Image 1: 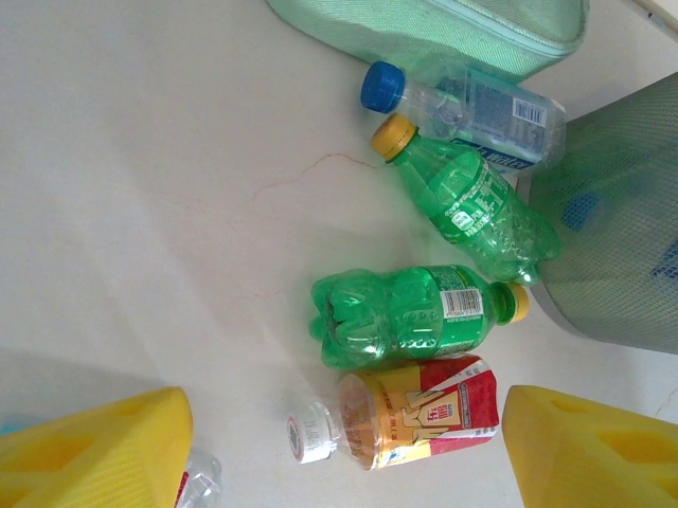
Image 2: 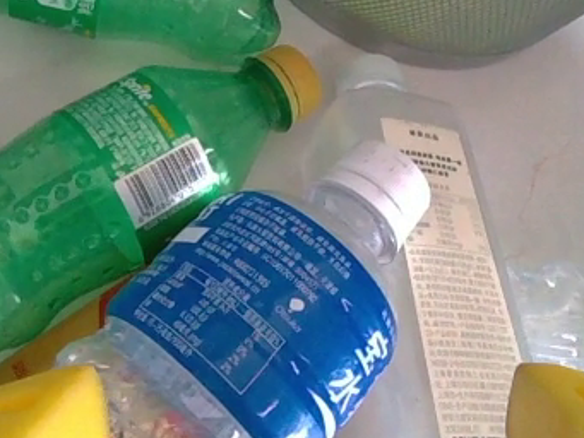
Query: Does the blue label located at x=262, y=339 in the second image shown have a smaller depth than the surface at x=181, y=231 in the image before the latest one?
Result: yes
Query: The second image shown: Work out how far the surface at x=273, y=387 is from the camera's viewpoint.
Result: 14.9 centimeters
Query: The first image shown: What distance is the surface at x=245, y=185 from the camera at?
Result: 27.2 centimeters
